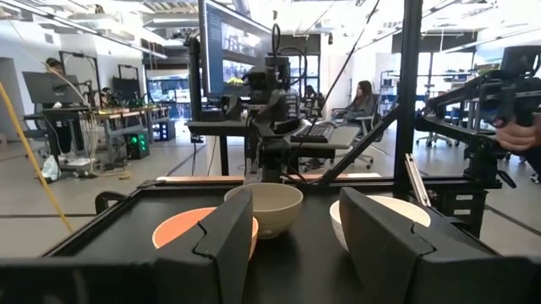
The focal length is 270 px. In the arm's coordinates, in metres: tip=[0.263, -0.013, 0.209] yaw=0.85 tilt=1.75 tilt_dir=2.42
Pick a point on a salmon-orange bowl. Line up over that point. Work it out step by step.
Salmon-orange bowl: pixel (179, 223)
Going straight down, the gripper lands: below the image
Offset right in the image ≈ -0.168 m
Offset up in the image ≈ 0.316 m
Image right, in the arm's axes = (cos(yaw), sin(yaw)) = (cos(0.85), sin(0.85)) = (0.660, 0.751)
Image up, in the arm's axes = (-sin(yaw), cos(yaw)) = (-0.751, 0.660)
Move = offset right × image right + offset up × image up = -0.168 × (0.660, 0.751) + 0.316 × (-0.751, 0.660) = (-0.348, 0.082) m
Goal = tip + move = (0.263, -0.013) + (-0.348, 0.082) = (-0.085, 0.069) m
Distance to move = √((-0.348)² + 0.082²) = 0.358 m
Already lined up (within 0.02 m)? 0.358 ≥ 0.02, so no
